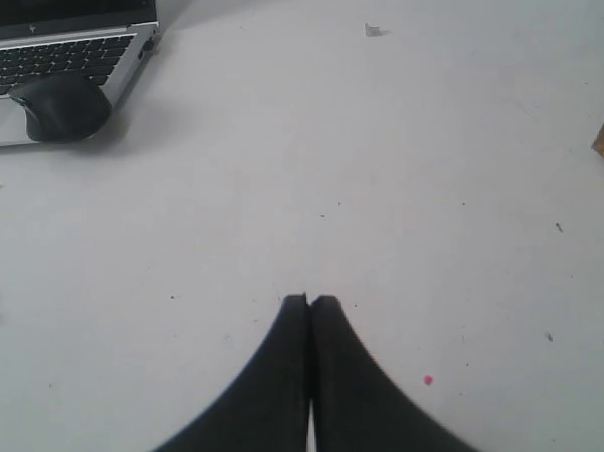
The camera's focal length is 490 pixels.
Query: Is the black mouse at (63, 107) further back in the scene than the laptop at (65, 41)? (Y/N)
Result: N
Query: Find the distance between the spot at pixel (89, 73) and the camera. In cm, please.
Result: about 46.2 centimeters
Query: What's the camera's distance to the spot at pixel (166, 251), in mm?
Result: about 306 millimeters
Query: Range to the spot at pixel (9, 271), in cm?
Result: about 31.2 centimeters
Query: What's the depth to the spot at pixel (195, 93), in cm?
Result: about 44.4 centimeters
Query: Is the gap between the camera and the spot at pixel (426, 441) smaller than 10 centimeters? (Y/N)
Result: Y
